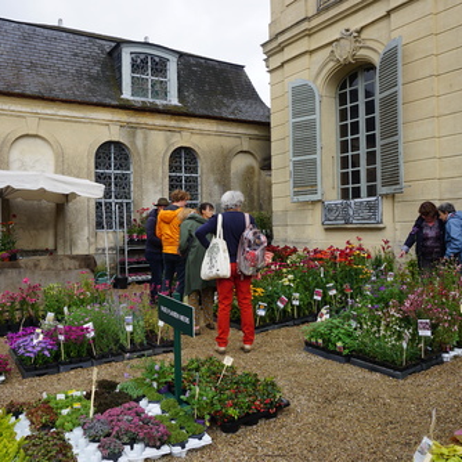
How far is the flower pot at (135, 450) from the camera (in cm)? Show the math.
Edges: (125, 448), (145, 448)
Actual size: about 12.5 cm
Size in the image = 145 - 125 = 20 px
Focal length: about 430 px
Distance from the camera = focal length * actual size / size in the image = 430 * 12.5 / 20 = 268.8 cm
